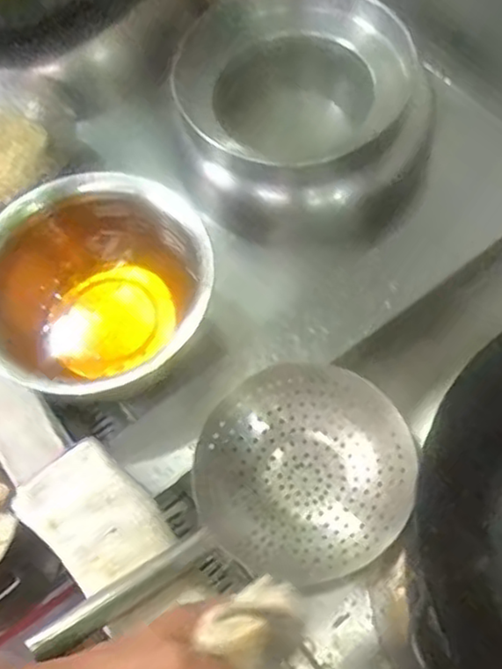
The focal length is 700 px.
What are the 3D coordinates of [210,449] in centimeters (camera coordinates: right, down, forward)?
(-4.7, 13.4, 79.8)

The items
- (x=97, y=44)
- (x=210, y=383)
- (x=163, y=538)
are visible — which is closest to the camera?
(x=163, y=538)

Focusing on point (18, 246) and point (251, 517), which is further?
point (18, 246)

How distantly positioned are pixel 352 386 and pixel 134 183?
363 mm

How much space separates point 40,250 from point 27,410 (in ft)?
0.70

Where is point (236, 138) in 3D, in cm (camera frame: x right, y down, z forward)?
(-2.4, -29.4, 108.6)

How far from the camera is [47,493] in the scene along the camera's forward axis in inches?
30.24

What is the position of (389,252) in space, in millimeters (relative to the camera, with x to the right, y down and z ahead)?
(197, -114, 1017)

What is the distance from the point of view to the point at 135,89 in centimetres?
120.2

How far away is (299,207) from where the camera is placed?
3.268 ft

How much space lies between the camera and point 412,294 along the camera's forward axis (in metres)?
0.91

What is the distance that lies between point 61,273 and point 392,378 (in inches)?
17.86

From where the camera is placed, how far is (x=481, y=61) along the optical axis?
1.19m

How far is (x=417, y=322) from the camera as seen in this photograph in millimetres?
866

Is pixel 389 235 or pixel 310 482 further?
pixel 389 235

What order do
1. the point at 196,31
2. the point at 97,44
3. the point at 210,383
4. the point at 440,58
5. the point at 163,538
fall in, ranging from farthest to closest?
the point at 440,58 → the point at 97,44 → the point at 196,31 → the point at 210,383 → the point at 163,538

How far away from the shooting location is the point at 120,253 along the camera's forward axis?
96.6 centimetres

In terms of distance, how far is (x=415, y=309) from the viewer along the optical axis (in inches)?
34.41

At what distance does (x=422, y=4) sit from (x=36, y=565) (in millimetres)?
1115

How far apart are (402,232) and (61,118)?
1.803ft

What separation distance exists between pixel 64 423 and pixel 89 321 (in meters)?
0.14

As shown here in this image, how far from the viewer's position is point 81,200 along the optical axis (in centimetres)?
91.4

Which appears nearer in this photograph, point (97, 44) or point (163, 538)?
point (163, 538)
